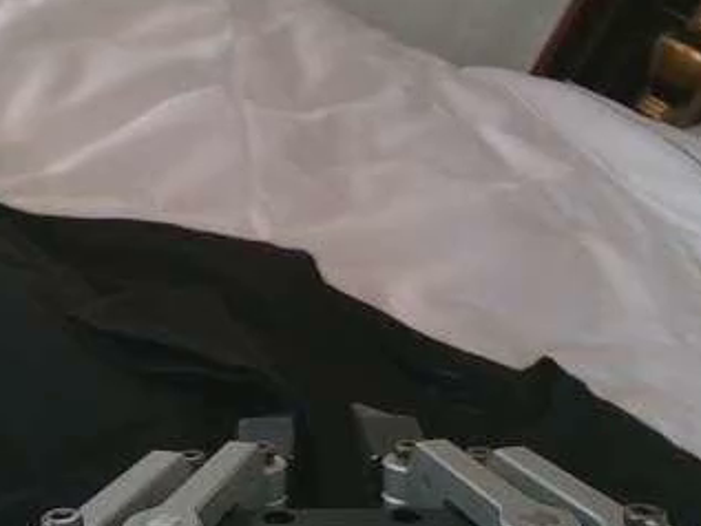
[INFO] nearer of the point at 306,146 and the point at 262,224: the point at 262,224
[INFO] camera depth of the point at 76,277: 34.8 centimetres
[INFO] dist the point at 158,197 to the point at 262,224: 6.7 centimetres
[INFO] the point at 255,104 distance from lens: 70.6 centimetres
